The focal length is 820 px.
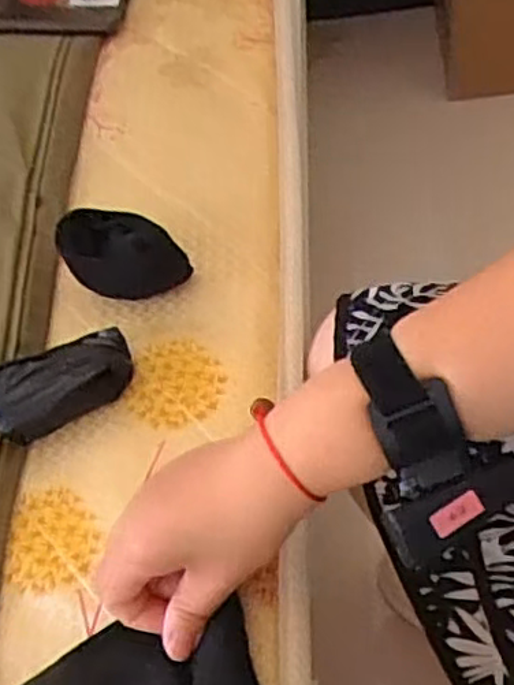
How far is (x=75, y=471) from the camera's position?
1.562 feet

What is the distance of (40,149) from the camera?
60.4 centimetres

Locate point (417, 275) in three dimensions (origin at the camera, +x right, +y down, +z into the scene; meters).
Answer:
(0.251, -0.103, 1.287)

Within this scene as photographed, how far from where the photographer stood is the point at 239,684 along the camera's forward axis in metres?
0.41

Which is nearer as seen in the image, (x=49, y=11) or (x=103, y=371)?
(x=103, y=371)

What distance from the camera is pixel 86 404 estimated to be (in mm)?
498

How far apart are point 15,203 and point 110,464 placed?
0.704 feet

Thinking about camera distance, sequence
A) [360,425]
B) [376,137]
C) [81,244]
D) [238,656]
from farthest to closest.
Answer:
[376,137], [81,244], [238,656], [360,425]

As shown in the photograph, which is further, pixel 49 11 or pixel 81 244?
pixel 49 11

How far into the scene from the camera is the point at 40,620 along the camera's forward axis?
0.43 m

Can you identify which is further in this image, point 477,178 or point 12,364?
point 477,178

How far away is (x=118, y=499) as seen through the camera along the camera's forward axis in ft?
1.52

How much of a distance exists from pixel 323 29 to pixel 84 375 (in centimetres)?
88.7

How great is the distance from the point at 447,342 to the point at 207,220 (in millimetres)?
255

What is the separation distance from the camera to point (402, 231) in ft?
4.11

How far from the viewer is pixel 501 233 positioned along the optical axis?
124.2cm

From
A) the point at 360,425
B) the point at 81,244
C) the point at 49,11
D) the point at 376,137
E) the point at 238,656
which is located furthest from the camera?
the point at 376,137

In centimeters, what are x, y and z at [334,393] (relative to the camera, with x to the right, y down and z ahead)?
(3.4, 2.3, 36.3)

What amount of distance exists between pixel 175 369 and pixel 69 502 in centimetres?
10.1

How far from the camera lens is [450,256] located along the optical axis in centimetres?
126.5

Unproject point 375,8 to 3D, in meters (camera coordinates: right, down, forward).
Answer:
(0.171, -0.473, 1.221)

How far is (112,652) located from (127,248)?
251 mm

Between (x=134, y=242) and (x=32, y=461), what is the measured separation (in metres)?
0.15
